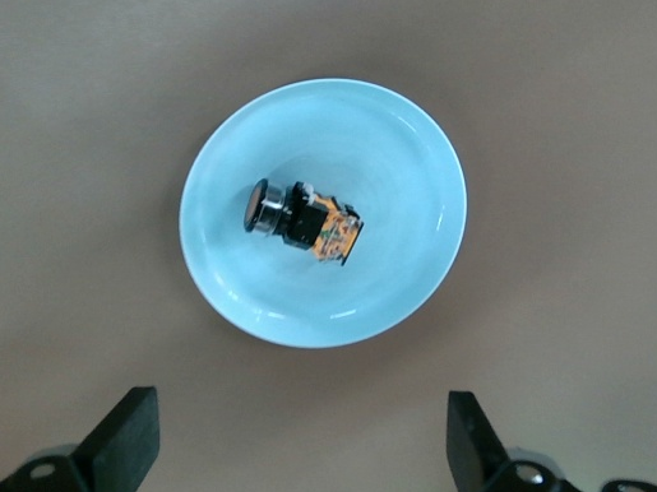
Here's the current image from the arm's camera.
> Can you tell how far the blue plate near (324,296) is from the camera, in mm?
about 359 millimetres
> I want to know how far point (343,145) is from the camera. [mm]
about 315 millimetres
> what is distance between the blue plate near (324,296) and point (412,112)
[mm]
about 142 millimetres
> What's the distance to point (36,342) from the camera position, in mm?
about 336 millimetres
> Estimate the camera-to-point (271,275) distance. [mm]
about 345 millimetres
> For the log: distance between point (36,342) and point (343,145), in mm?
about 244 millimetres
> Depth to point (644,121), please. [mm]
about 346 millimetres
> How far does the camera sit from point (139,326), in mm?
about 345 millimetres
